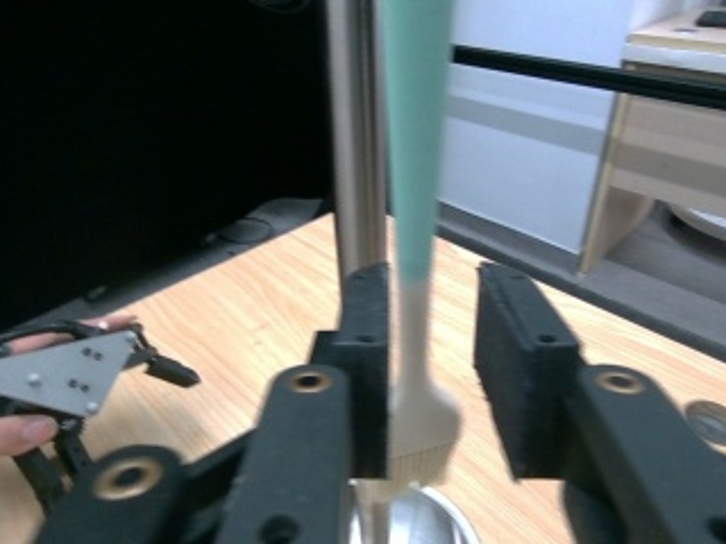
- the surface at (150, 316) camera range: 57.9 centimeters.
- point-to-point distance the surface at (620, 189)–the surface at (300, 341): 140.7 centimeters.
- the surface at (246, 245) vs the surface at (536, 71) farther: The surface at (246, 245).
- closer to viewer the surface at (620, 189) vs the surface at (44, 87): The surface at (44, 87).
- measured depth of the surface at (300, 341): 52.9 centimeters.
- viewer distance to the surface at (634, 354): 48.3 centimeters.
